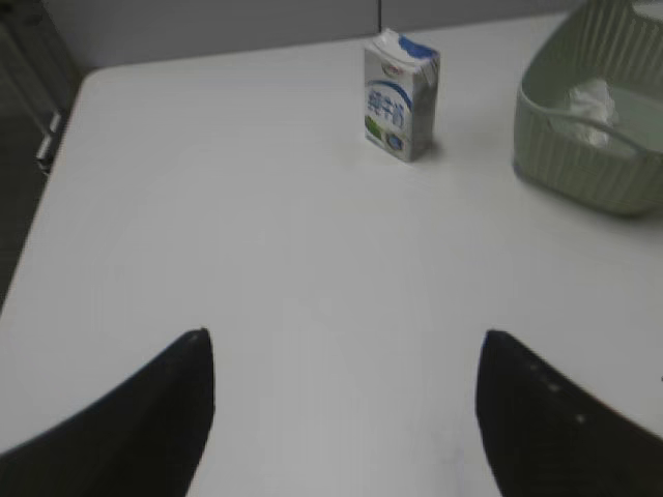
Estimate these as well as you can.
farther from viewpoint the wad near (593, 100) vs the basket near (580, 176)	The wad.
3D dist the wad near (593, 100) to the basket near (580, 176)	0.15 m.
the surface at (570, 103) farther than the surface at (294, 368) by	0.16 m.
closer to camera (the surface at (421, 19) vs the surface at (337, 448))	The surface at (337, 448).
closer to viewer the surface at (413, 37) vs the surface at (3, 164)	The surface at (413, 37).
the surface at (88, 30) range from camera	0.61 m.
